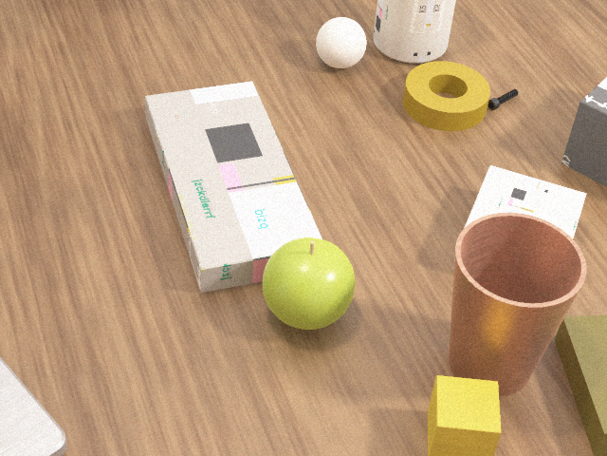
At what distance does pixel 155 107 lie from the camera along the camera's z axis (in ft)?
2.663

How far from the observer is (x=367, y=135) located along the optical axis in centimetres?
84.1

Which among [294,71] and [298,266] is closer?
[298,266]

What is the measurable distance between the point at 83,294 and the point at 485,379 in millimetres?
269

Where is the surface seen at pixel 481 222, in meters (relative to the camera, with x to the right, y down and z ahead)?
(0.107, -0.003, 0.635)

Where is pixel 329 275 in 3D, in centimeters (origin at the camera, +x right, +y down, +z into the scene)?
(1.6, 3.0, 66.0)

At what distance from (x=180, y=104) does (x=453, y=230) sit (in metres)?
0.231

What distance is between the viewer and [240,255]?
0.705m

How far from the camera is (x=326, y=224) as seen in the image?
76.5 centimetres

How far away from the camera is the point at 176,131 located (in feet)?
2.601

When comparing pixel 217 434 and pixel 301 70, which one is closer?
pixel 217 434

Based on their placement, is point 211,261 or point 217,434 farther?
point 211,261

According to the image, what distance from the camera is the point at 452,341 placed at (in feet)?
2.156

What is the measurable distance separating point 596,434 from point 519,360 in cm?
6.4

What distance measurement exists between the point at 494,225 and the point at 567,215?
125 mm

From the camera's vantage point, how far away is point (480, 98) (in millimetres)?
853

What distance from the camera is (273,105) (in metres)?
0.861
